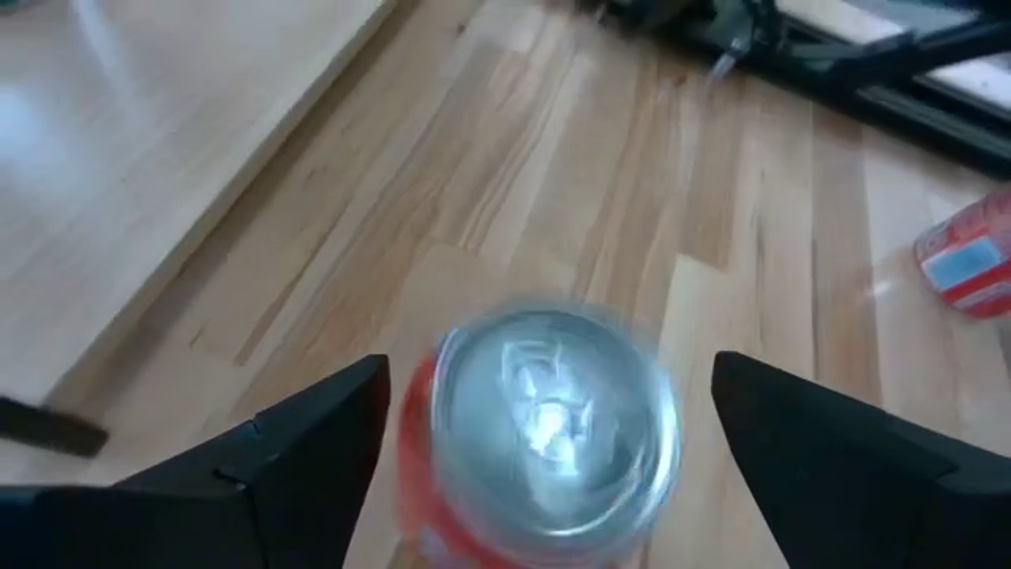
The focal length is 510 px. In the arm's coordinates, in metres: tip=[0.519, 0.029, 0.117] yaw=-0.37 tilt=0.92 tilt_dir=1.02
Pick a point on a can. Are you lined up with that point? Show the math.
Can: at (964, 250)
Spot straight below the gripper: (556, 378)
Offset right in the picture ≈ 0.289 m
Offset up in the picture ≈ 0.137 m
Picture right, in the arm's axes = (cos(yaw), sin(yaw)) = (cos(-0.37), sin(-0.37)) = (0.932, -0.362)
Picture up, in the arm's axes = (-sin(yaw), cos(yaw)) = (0.362, 0.932)
Move = offset right × picture right + offset up × picture up = 0.289 × (0.932, -0.362) + 0.137 × (0.362, 0.932) = (0.319, 0.023) m
Target = tip + move = (0.519, 0.029) + (0.319, 0.023) = (0.838, 0.052) m
Distance to move = √(0.319² + 0.023²) = 0.320 m
Lined up (within 0.02 m)? 0.320 ≥ 0.02, so no
